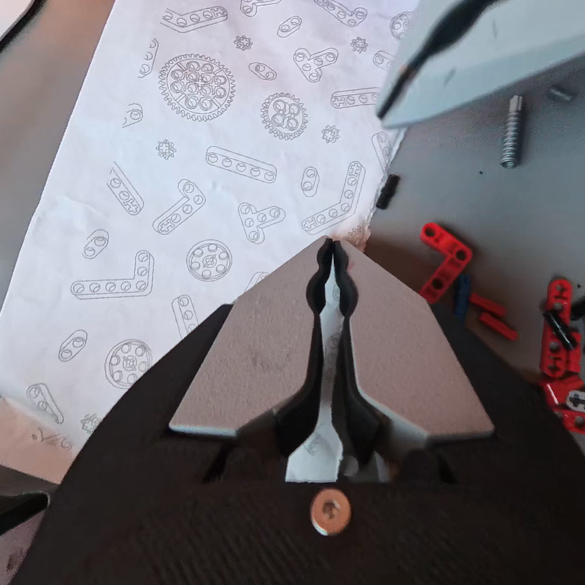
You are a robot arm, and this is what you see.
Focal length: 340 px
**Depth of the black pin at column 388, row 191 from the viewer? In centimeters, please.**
It's roughly 14.6 centimetres from the lens.

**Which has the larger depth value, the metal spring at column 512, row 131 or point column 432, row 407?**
Probably the metal spring at column 512, row 131.

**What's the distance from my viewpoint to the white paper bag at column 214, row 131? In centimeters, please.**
Around 15.7 centimetres.

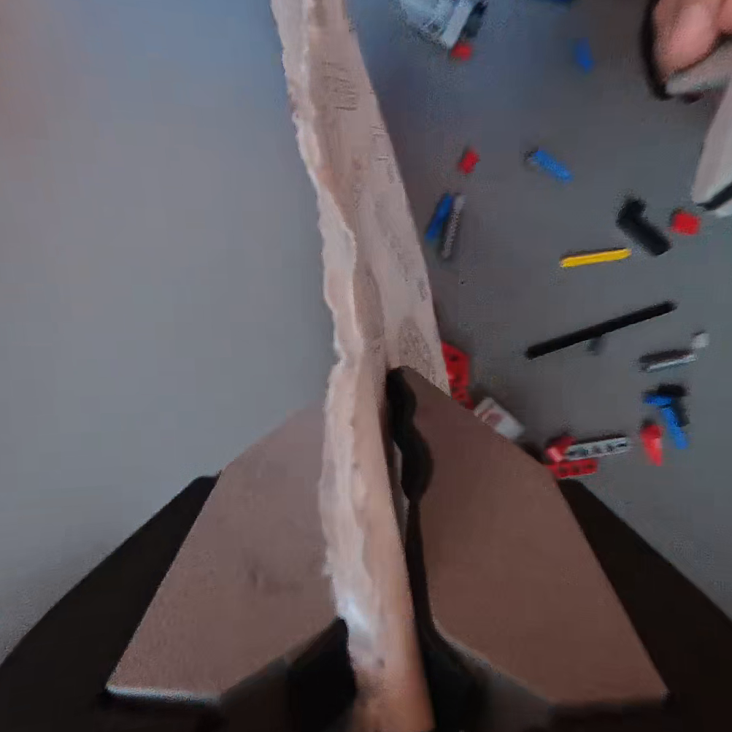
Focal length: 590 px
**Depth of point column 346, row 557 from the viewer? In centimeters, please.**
It's roughly 7.0 centimetres from the lens.

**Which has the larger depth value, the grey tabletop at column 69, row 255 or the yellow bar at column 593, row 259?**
Probably the yellow bar.

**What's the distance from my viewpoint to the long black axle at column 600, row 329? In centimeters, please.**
Around 30.8 centimetres.

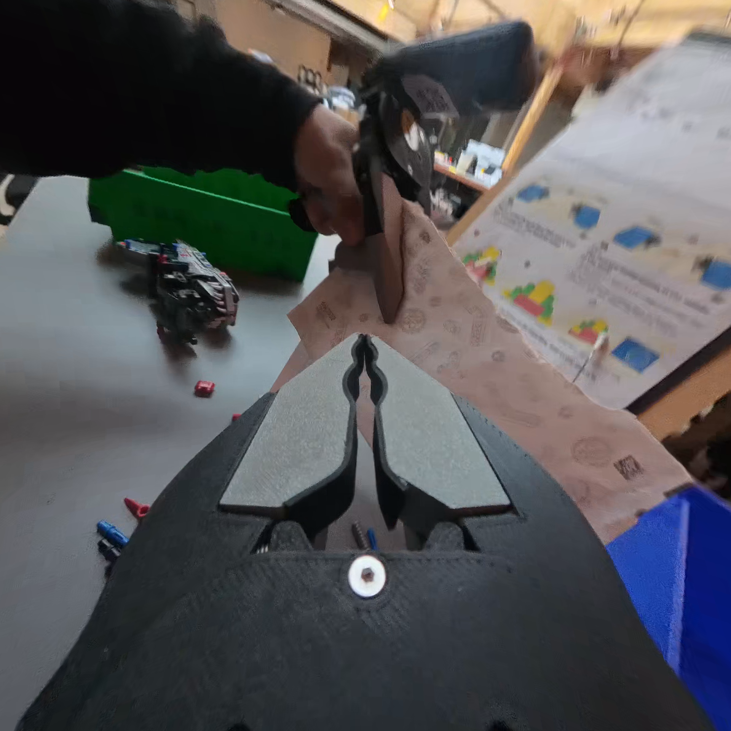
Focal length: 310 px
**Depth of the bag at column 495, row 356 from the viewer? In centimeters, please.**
It's roughly 19.3 centimetres from the lens.

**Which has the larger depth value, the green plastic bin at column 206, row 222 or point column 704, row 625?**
Probably the green plastic bin at column 206, row 222.

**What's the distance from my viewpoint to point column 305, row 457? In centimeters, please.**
Around 7.5 centimetres.

